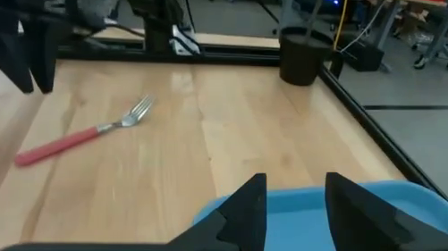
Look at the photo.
how much further does the gripper need to advance to be level with the fork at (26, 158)
Report lengths in inches. -> 8.4 inches.
Is the fork leftwards compared to the claw? -> Yes.
